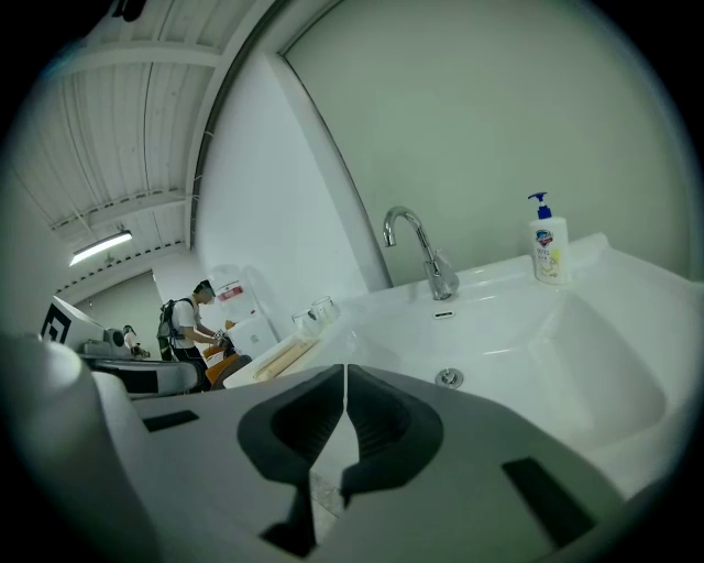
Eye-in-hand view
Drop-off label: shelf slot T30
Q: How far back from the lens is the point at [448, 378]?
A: 32.2 centimetres
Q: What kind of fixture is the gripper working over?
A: A white washbasin
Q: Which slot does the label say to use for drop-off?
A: Shelf slot T30
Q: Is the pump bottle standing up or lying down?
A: The pump bottle is standing upright.
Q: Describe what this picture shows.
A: A fisheye view over a gripper facing a white sink with a chrome faucet, a pump bottle and clear glasses, with a person wearing a backpack in the background.
